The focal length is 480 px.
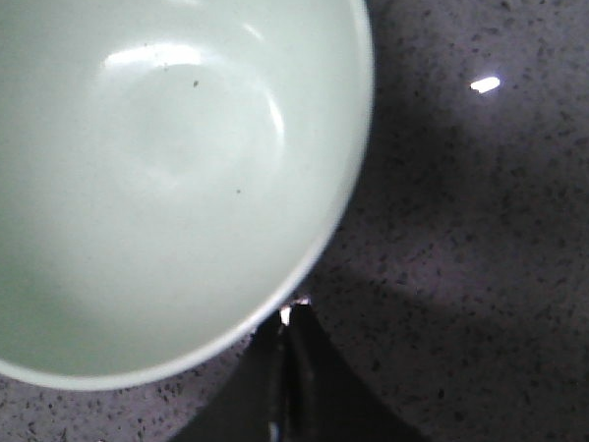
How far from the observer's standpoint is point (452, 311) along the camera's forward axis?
5.76 inches

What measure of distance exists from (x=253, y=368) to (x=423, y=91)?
106 mm

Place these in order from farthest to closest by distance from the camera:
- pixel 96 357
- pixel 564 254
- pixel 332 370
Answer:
pixel 564 254
pixel 96 357
pixel 332 370

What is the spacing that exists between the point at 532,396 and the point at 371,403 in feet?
0.293

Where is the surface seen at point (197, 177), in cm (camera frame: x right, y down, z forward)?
(-3.2, -1.4, 15.9)

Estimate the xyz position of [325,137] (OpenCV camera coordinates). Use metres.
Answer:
(0.008, -0.022, 0.128)

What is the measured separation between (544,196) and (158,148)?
0.121 meters

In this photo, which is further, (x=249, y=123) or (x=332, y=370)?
(x=249, y=123)

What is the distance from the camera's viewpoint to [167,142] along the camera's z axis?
16.1 cm

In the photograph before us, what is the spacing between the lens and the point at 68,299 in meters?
0.137

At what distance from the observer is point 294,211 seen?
13.5cm

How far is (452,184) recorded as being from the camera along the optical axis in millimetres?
149

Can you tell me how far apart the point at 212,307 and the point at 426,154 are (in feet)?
0.260

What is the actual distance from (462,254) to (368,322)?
35 millimetres

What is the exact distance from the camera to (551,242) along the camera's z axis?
143 millimetres

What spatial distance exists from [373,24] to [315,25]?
0.133 feet

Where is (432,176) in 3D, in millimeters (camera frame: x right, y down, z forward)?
(42, -14, 150)

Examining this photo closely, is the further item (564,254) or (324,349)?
(564,254)

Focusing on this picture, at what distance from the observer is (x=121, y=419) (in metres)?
0.162

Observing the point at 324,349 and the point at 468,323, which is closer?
the point at 324,349

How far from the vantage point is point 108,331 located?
12.8cm

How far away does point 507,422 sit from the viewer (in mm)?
141

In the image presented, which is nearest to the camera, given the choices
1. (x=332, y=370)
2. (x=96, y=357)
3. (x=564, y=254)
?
(x=332, y=370)
